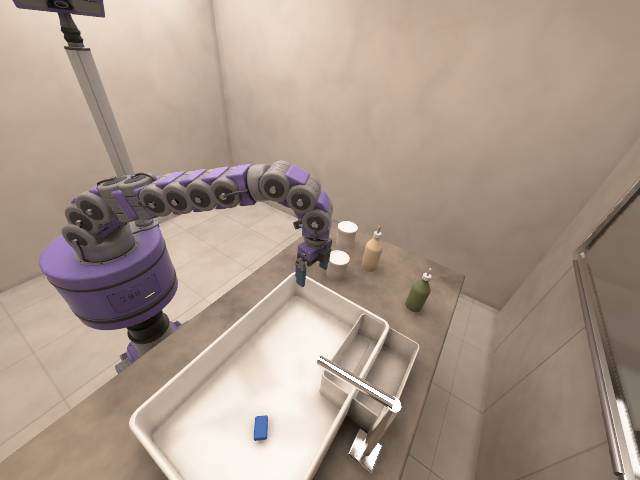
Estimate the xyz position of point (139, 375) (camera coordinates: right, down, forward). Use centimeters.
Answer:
(-54.2, 40.7, 78.1)

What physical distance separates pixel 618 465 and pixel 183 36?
3.400m

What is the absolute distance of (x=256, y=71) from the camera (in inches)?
96.05

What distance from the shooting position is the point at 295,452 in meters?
0.658

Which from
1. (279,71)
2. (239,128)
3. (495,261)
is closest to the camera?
(495,261)

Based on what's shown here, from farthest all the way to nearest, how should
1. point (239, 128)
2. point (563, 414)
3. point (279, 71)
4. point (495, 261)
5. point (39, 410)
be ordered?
point (239, 128) > point (279, 71) > point (495, 261) > point (39, 410) > point (563, 414)

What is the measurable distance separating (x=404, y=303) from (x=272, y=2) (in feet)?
8.078

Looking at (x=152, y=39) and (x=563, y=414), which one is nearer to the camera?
(x=563, y=414)

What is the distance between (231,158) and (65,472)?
308.4cm

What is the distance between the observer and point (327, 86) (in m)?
2.124

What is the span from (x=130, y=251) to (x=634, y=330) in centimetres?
155.2

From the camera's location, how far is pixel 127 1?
74.61 inches

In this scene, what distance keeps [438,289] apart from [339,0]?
201.4 centimetres

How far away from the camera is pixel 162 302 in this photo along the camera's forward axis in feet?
3.261

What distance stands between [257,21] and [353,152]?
1363 millimetres

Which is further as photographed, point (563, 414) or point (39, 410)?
point (39, 410)

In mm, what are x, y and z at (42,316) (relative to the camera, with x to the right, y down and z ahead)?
(-1951, 538, 1828)

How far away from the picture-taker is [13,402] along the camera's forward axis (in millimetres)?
1414

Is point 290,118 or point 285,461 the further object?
point 290,118

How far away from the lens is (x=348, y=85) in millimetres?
2026

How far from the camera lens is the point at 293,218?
3071 millimetres

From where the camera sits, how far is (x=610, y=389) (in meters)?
0.717

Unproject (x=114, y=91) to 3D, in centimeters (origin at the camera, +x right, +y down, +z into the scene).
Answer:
(-160.9, -116.3, 203.6)
